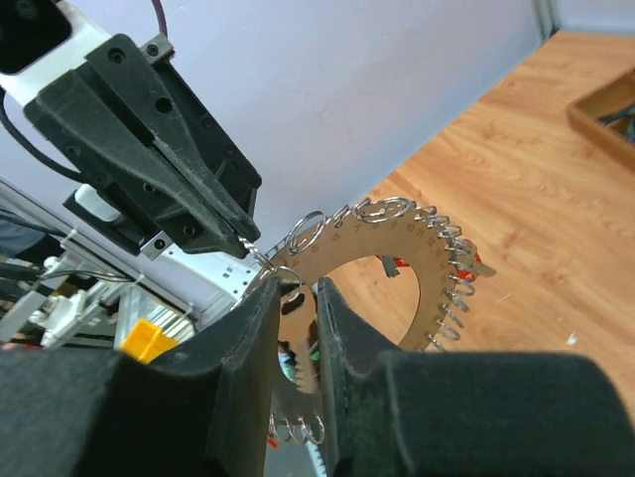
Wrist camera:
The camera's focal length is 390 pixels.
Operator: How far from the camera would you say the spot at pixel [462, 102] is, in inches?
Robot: 34 inches.
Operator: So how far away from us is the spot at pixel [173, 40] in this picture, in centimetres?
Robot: 64 centimetres.
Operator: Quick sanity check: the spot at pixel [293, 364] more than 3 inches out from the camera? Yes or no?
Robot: Yes.
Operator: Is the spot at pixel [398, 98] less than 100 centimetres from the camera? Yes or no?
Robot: Yes.
